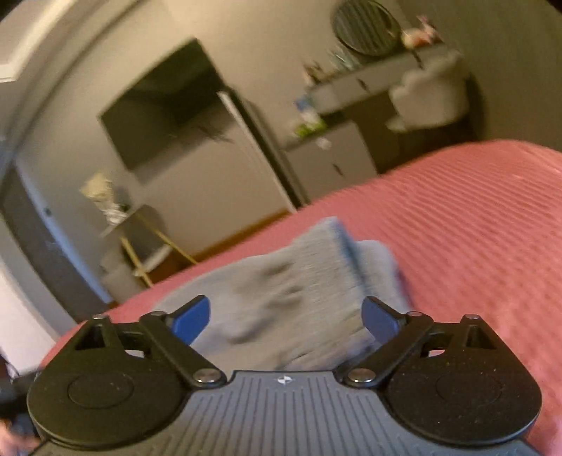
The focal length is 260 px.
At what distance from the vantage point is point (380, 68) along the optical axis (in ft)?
3.440

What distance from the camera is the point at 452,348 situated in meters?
0.062

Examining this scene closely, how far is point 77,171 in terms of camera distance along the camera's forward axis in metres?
1.697

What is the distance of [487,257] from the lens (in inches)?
8.93

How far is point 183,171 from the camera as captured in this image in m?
1.779

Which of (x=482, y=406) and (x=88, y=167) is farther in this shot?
(x=88, y=167)

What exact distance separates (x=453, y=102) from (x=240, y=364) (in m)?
1.265

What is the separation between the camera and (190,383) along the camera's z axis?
0.179 ft

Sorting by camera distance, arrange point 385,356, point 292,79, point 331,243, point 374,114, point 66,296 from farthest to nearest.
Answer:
point 66,296
point 292,79
point 374,114
point 331,243
point 385,356

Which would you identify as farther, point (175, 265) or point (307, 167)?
point (175, 265)

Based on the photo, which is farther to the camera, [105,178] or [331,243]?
[105,178]

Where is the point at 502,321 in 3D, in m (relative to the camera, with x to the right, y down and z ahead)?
(0.193, 0.074, 0.166)

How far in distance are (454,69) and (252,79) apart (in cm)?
117.8

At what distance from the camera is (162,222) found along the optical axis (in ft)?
6.451

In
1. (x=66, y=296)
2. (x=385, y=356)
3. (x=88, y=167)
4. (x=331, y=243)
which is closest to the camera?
(x=385, y=356)

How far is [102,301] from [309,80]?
2.816m

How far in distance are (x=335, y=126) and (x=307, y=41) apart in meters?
0.657

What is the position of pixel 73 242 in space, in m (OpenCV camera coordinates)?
(-2.145, 0.028, 2.010)

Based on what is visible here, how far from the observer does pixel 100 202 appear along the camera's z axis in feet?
5.163

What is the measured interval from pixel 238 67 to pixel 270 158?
25.80 inches

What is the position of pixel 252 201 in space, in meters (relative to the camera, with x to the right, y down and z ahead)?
(-0.249, -0.271, 1.871)

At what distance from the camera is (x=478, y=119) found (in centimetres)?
104.1

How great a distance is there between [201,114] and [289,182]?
76.9 centimetres
